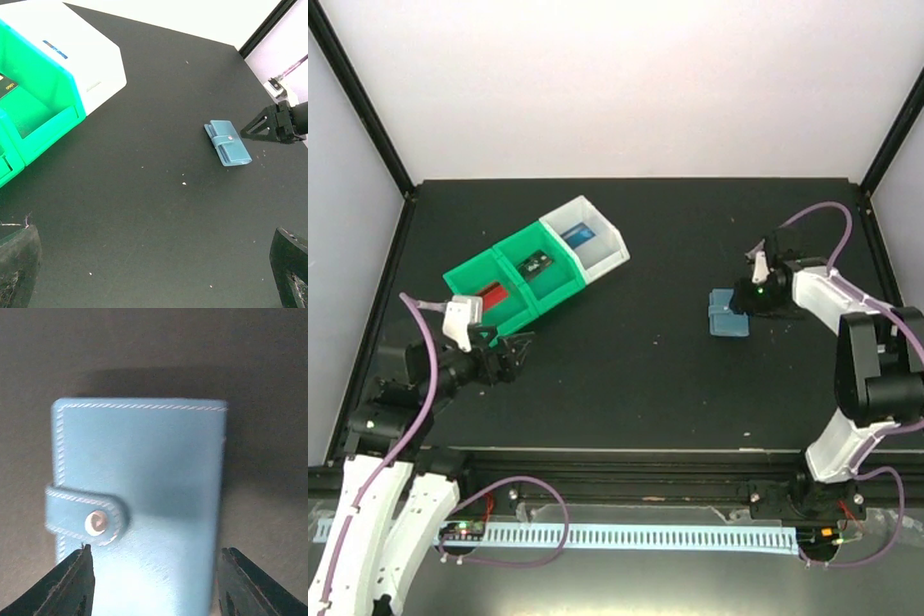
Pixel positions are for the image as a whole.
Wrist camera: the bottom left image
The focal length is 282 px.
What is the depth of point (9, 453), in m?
0.16
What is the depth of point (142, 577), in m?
0.12
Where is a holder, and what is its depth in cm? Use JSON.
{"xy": [140, 471], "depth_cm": 11.6}
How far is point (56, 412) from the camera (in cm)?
12.6
